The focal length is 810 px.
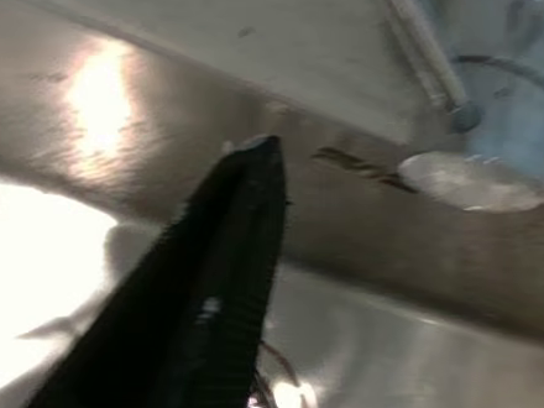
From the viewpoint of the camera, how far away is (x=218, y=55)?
294 mm

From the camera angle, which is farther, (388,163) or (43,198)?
(43,198)

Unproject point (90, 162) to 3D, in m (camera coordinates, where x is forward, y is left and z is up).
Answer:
(0.434, 0.087, 0.021)

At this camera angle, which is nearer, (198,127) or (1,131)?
(198,127)

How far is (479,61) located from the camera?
9.39 inches

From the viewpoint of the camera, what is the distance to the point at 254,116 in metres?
0.32

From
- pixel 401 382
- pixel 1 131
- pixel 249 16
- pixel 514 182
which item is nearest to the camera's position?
pixel 514 182

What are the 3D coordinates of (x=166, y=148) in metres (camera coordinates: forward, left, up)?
(0.383, 0.045, 0.025)

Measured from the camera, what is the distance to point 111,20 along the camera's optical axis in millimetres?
288

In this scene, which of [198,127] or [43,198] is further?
[43,198]

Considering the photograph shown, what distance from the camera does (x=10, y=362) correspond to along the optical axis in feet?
1.59

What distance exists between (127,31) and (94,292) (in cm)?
24.4

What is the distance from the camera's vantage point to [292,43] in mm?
301

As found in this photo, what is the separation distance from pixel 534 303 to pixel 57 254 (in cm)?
28.1

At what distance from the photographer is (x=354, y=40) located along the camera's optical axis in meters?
0.31

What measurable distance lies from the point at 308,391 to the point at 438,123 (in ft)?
1.05

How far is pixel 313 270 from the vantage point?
0.52m

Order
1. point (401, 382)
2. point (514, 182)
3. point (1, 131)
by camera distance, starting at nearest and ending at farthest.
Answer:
point (514, 182)
point (1, 131)
point (401, 382)

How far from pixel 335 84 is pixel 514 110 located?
0.09m

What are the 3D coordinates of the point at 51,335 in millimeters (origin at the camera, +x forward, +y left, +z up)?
(492, 120, -74)

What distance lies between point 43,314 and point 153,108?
0.20 metres

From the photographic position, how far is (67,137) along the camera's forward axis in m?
0.41

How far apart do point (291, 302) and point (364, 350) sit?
5.9 cm
